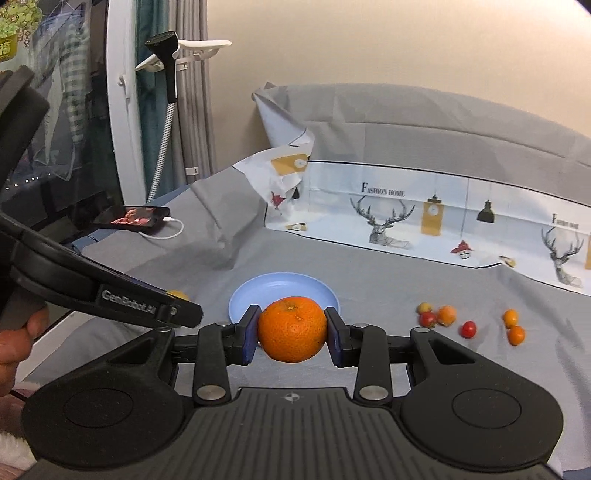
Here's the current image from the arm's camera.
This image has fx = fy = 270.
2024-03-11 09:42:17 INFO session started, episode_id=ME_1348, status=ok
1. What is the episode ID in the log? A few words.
ME_1348
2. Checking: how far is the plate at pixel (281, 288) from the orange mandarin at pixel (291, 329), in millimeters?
429mm
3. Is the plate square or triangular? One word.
Round
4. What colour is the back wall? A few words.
Pale beige
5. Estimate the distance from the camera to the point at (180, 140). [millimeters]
954mm
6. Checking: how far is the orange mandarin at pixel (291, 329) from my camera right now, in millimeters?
112mm
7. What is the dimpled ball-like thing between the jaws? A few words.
A citrus fruit
